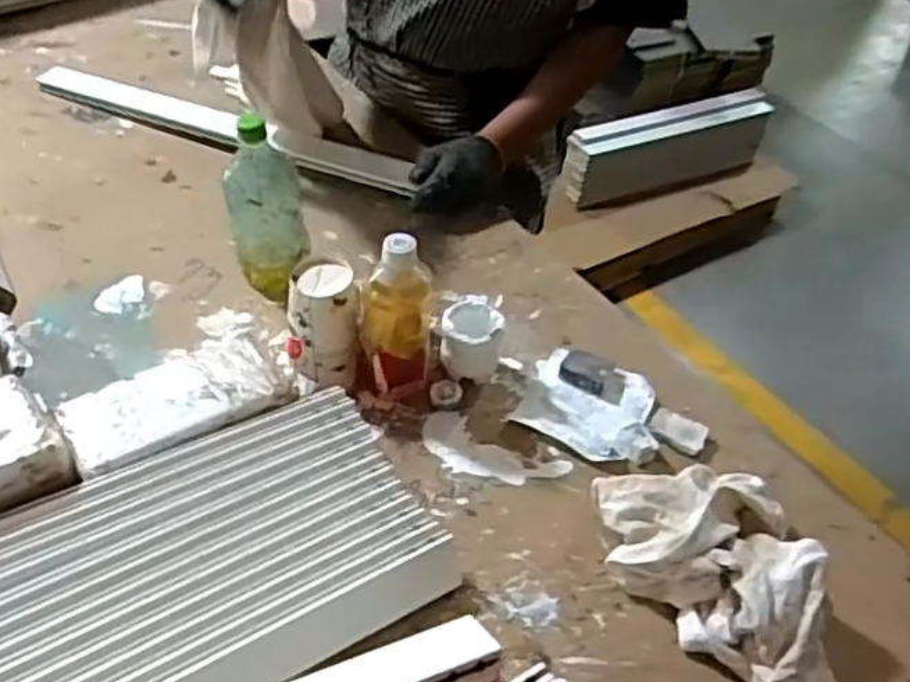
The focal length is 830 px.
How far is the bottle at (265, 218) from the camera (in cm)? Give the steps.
Opposite edges: (248, 111), (280, 303)
Actual span ≈ 21.6 cm
Span in pixels = √((280 − 248)² + (303 − 111)²) = 195 px
Distance = focal length × actual span ÷ span in pixels = 830 × 21.6 ÷ 195 = 91.9 cm
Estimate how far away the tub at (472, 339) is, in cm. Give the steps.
Opposite edges: (474, 297), (474, 382)
Actual span ≈ 8.9 cm
Span in pixels = 382 − 297 = 85 px
Distance = focal length × actual span ÷ span in pixels = 830 × 8.9 ÷ 85 = 86.9 cm
